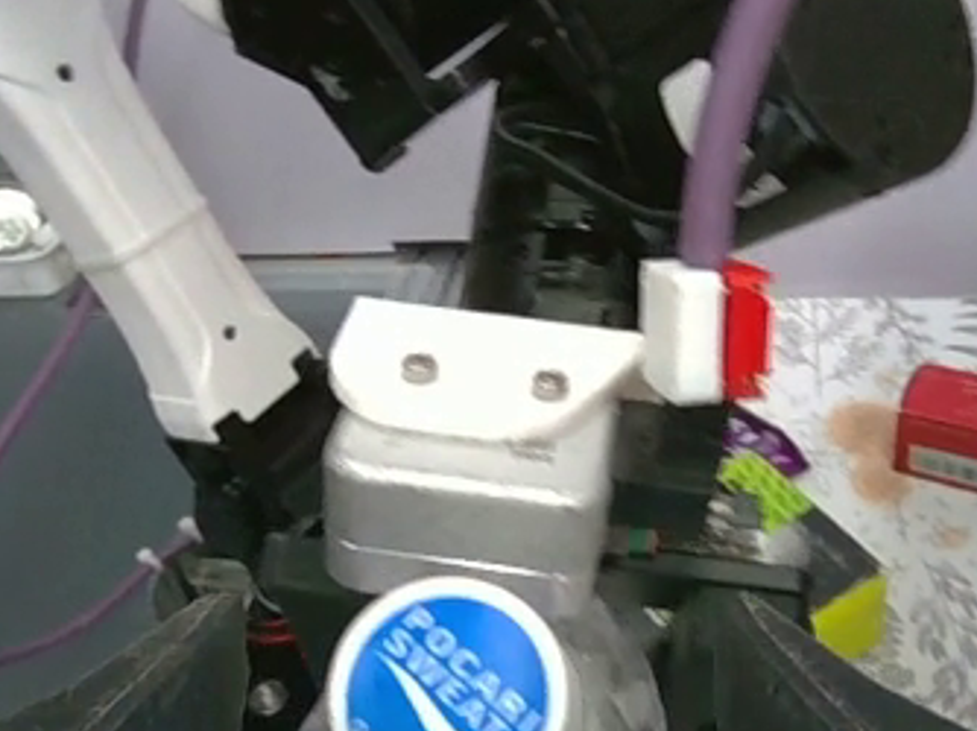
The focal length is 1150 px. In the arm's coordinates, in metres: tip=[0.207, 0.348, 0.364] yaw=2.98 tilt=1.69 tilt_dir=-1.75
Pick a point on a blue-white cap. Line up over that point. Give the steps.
Blue-white cap: at (451, 709)
Going straight down, the gripper lands at: (478, 619)
Offset right in the picture ≈ -0.001 m
Offset up in the picture ≈ -0.017 m
Picture right, in the arm's axes = (cos(yaw), sin(yaw)) = (cos(2.98), sin(2.98)) = (-0.987, 0.161)
Picture up, in the arm's axes = (-sin(yaw), cos(yaw)) = (-0.161, -0.987)
Move = offset right * picture right + offset up * picture up = -0.001 * (-0.987, 0.161) + (-0.017) * (-0.161, -0.987) = (0.004, 0.017) m
Goal = tip + move = (0.207, 0.348) + (0.004, 0.017) = (0.211, 0.365) m
Distance to move = sqrt(0.004^2 + 0.017^2) = 0.017 m
Already lined up (within 0.02 m)? 0.017 < 0.02, so yes
